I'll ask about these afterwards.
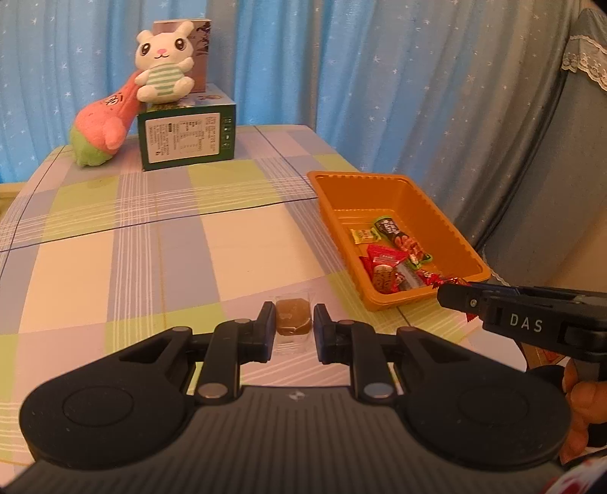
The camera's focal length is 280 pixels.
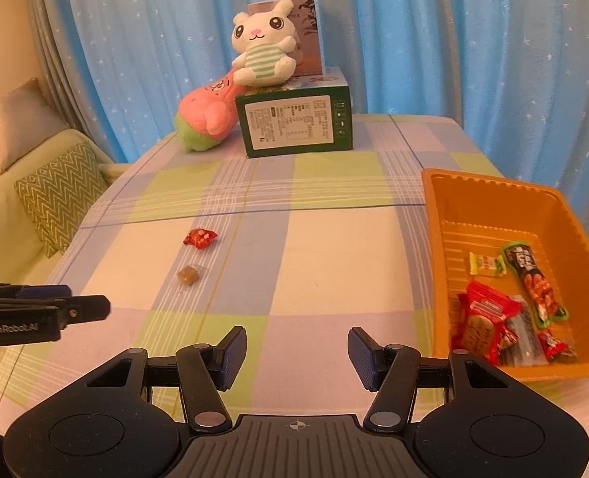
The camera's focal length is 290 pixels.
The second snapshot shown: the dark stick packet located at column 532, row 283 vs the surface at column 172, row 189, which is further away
surface at column 172, row 189
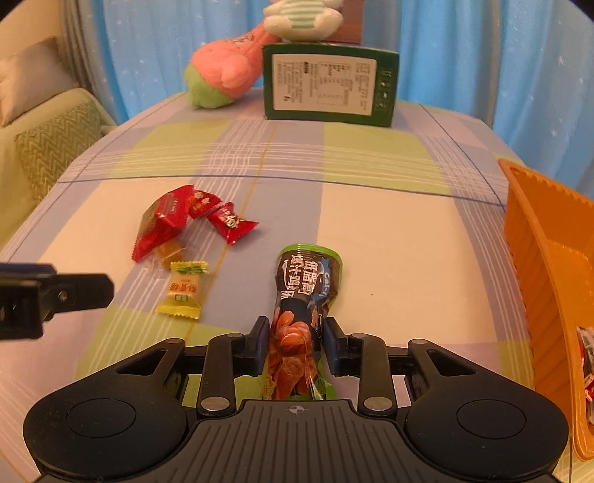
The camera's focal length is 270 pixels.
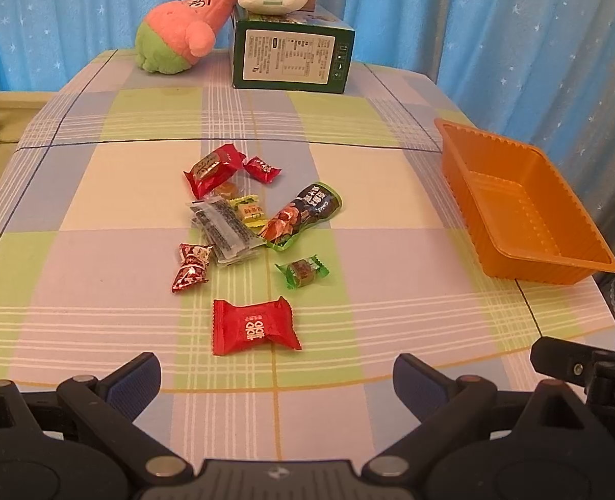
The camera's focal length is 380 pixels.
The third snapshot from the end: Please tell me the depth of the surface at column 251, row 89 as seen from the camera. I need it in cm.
51.0
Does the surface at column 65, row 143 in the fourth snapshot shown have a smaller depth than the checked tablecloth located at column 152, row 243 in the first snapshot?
No
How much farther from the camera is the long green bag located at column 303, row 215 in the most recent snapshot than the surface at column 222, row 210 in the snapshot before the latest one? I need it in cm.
16.2
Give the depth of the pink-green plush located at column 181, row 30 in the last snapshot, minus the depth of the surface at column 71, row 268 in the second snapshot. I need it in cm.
16.5
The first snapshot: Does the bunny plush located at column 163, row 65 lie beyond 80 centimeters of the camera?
No
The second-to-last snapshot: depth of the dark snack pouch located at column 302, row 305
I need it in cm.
14.2
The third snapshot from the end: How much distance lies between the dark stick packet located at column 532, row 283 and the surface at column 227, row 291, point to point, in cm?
34.2
